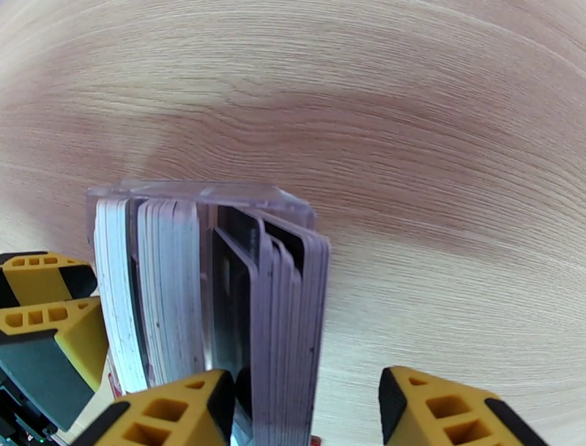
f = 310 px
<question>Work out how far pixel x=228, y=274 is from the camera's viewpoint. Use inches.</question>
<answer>Around 3.2 inches.</answer>
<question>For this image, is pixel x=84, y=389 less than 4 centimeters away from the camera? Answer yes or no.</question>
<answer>no</answer>
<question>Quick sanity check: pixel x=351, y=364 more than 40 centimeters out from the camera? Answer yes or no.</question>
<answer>no</answer>
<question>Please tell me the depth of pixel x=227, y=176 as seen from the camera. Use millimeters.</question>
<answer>Around 143 millimeters.</answer>
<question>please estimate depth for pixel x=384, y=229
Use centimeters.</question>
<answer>The depth is 13.7 centimeters.</answer>
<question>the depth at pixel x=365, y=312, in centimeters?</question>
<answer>Around 14.5 centimeters.</answer>
